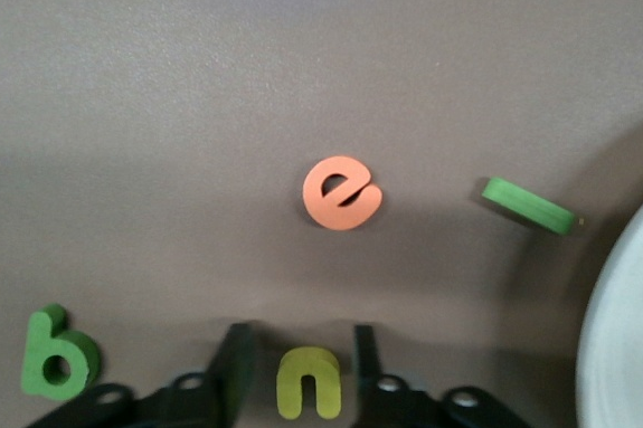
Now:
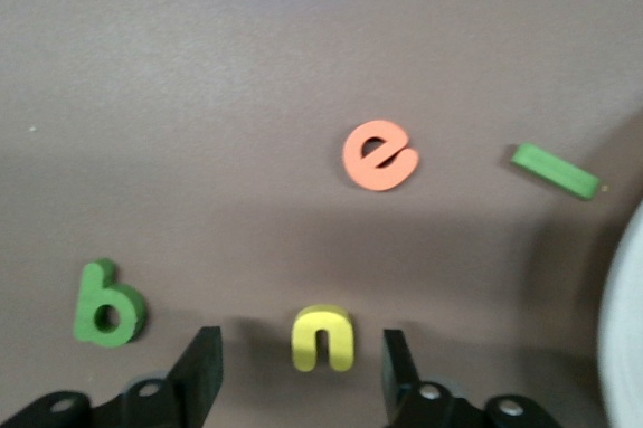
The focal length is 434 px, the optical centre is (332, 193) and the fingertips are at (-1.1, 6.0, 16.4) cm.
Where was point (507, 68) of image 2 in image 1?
[476, 97]
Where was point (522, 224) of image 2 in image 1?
[495, 258]
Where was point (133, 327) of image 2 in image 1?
[85, 378]
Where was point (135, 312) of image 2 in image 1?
[87, 362]
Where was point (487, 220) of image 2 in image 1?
[458, 255]
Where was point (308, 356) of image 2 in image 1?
[294, 402]
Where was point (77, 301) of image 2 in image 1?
[24, 352]
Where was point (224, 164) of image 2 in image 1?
[180, 203]
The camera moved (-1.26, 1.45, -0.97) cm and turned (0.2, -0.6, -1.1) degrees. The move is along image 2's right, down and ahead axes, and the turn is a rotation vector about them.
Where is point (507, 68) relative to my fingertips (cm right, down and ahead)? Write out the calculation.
Same point in image 1: (476, 97)
Lens distortion: small
Without the rotation = (476, 97) rotated by (-0.2, 0.6, 1.1) degrees = (483, 101)
Parallax in y = 101 - 68 = 33 px
Pixels from centre = 101 - 193 = -92 px
Depth = (focal length * move down - pixels from centre * move ahead) / parallax = (434 * 1.45 - (-92) * (-0.97)) / 33 = (629.3 - 89.24) / 33 = 540.06 / 33 = 16.4 cm
Right of the camera = (x - centre x) * depth / focal length = (507 - 332) * 16.4 / 434 = 6.6 cm
Down from the camera = (y - centre y) * depth / focal length = (68 - 193) * 16.4 / 434 = -4.7 cm
From the fingertips = (right, down, depth) - fingertips = (6.6, -4.7, 16.4) - (-1.1, 6.0, 16.4) = (7.7, -10.7, 0.0) cm
Between the fingers? no
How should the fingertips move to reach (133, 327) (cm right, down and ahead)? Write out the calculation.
Same point in image 1: (85, 378)
Lens distortion: small
Without the rotation = (85, 378) rotated by (-0.2, 0.6, 1.1) degrees = (87, 374)
Parallax in y = 374 - 327 = 47 px
Pixels from centre = 374 - 193 = 181 px
Depth = (focal length * move down - pixels from centre * move ahead) / parallax = (434 * 1.45 - 181 * (-0.97)) / 47 = (629.3 - (-175.57)) / 47 = 804.87 / 47 = 17.1 cm
Right of the camera = (x - centre x) * depth / focal length = (133 - 332) * 17.1 / 434 = -7.8 cm
Down from the camera = (y - centre y) * depth / focal length = (327 - 193) * 17.1 / 434 = 5.3 cm
From the fingertips = (right, down, depth) - fingertips = (-7.8, 5.3, 17.1) - (-1.1, 6.0, 16.4) = (-6.7, -0.7, 0.7) cm
Between the fingers? no
